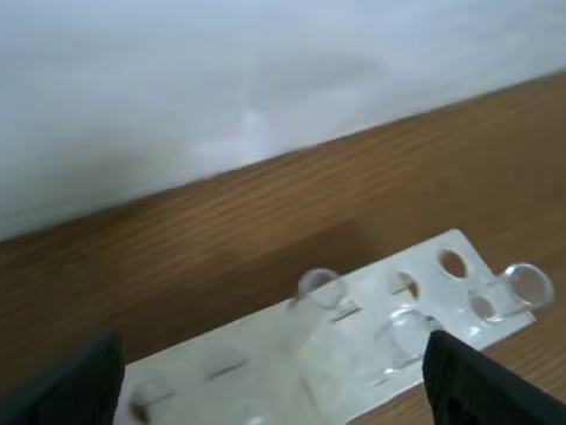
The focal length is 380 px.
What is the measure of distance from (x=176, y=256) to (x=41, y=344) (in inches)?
3.85

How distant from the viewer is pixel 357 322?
0.17 m

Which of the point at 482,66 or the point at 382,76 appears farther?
the point at 482,66

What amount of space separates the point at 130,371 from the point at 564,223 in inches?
13.66

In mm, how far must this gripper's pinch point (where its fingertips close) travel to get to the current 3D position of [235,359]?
63

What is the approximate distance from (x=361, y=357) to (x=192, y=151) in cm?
18.4

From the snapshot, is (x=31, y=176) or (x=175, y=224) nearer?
(x=31, y=176)

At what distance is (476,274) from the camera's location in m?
0.18

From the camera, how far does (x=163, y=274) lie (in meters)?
0.26

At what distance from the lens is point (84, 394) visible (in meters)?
0.08

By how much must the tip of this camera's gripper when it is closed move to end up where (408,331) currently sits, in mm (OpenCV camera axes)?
(57, 15, 71)

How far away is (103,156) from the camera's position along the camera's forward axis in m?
0.24

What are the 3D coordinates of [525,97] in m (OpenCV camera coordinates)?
(0.255, -0.121, 0.408)

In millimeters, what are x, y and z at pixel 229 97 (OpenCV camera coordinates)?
(-36, -76, 251)

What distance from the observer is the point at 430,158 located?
0.35 m

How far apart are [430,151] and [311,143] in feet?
0.36

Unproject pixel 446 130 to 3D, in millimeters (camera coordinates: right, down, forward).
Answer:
(156, -78, 369)

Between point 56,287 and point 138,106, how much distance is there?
0.13m

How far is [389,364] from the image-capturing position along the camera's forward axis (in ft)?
0.53

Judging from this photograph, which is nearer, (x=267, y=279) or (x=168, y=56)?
(x=168, y=56)

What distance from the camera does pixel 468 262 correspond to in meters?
0.18

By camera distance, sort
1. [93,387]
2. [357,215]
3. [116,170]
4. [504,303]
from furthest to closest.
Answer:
1. [357,215]
2. [116,170]
3. [504,303]
4. [93,387]

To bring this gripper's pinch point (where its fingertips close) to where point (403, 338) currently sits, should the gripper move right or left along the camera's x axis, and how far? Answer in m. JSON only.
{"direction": "right", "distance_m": 0.055}

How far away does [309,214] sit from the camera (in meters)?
0.30

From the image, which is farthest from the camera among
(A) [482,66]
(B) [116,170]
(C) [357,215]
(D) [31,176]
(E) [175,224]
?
(A) [482,66]

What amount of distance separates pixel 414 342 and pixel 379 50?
212 mm

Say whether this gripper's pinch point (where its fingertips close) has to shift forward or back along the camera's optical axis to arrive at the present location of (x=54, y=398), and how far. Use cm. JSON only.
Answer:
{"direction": "back", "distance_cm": 2.7}
